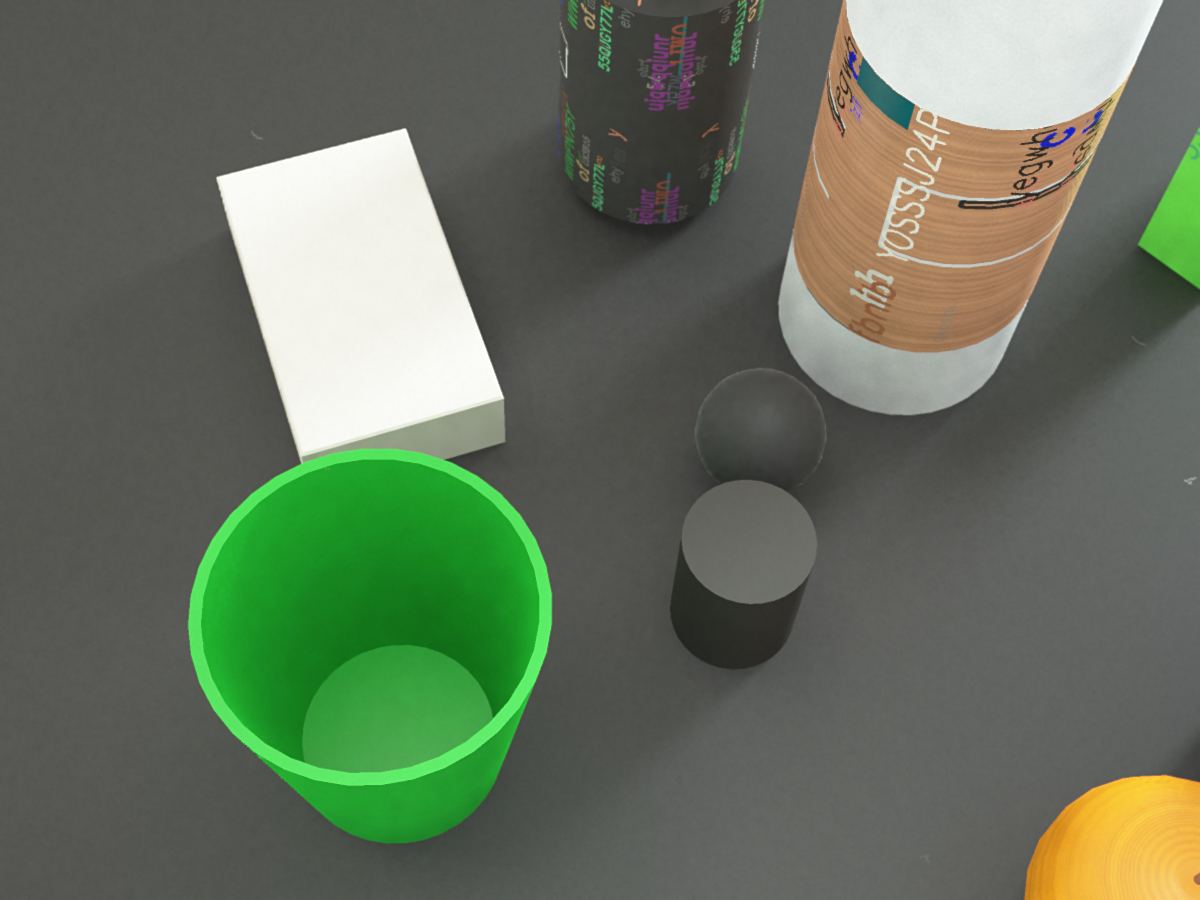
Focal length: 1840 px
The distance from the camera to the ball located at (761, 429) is 0.542 m.
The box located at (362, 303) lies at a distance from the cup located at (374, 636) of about 0.104 m.
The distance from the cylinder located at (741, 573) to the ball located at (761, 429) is 0.054 m.
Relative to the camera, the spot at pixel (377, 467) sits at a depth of 0.467 m.
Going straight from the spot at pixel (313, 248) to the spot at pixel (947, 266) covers 0.197 m.
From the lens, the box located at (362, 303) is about 0.567 m away.
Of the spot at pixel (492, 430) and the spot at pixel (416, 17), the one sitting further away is the spot at pixel (416, 17).
